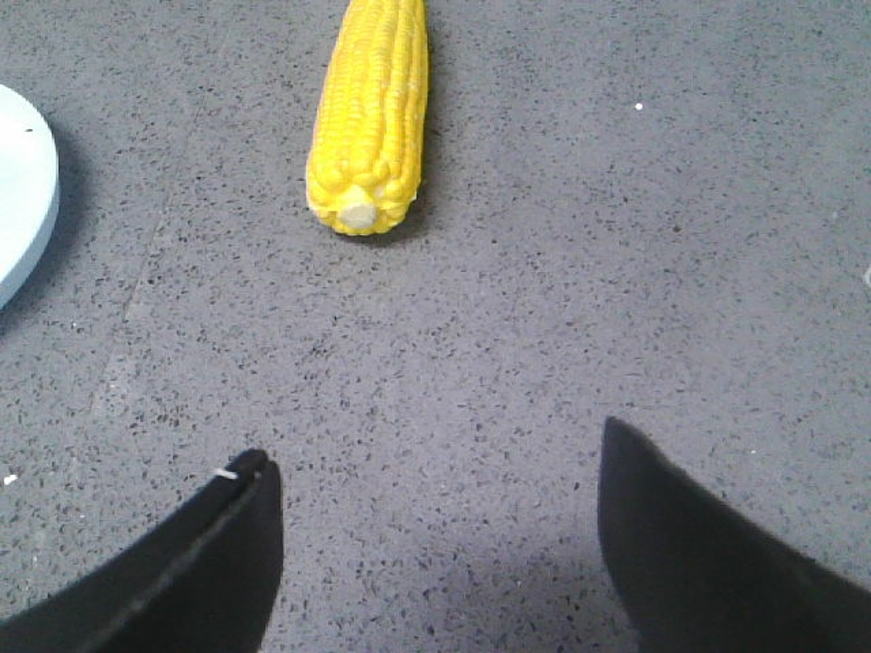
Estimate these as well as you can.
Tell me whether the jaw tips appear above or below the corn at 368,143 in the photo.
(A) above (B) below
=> (B) below
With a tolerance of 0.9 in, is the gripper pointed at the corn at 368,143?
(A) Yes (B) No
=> (B) No
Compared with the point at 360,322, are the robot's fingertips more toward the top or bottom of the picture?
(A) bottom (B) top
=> (A) bottom
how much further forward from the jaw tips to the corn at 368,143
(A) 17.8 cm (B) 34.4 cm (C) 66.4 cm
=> (A) 17.8 cm
